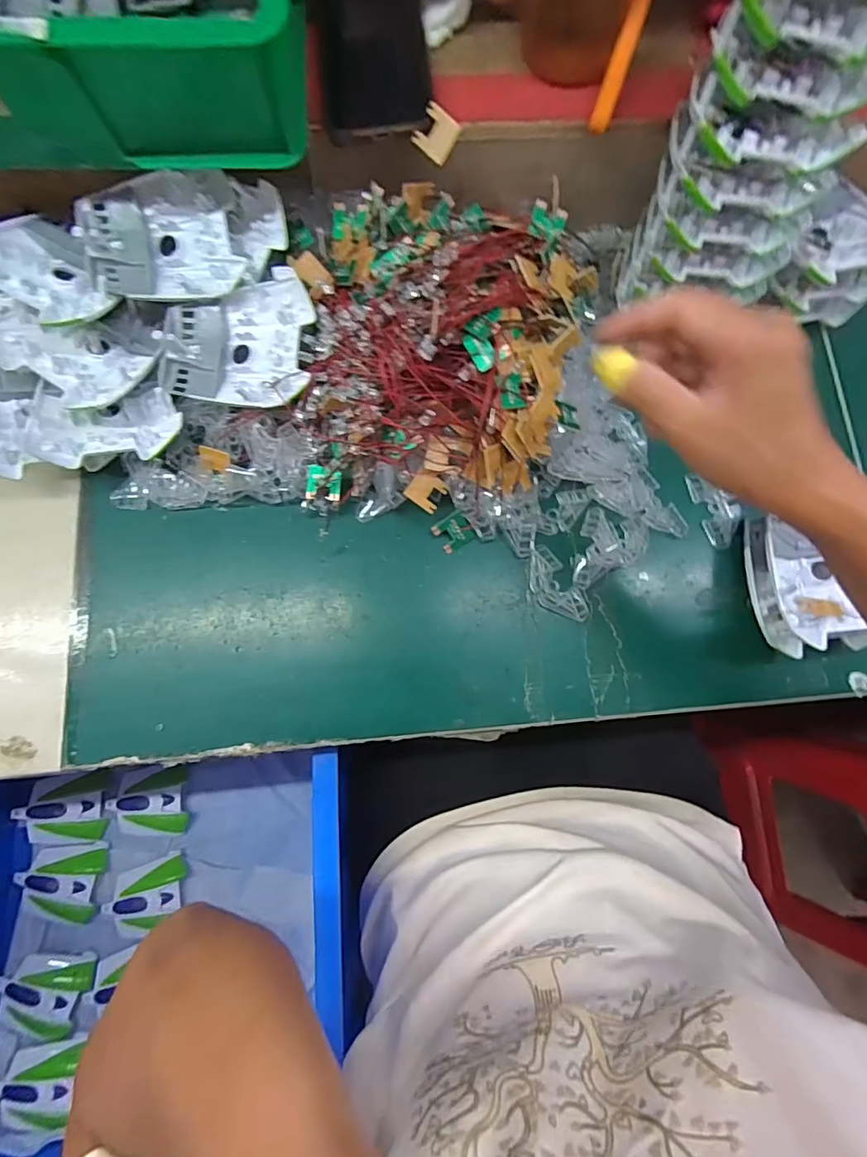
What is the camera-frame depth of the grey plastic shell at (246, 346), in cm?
36.4
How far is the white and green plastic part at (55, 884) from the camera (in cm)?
65.5
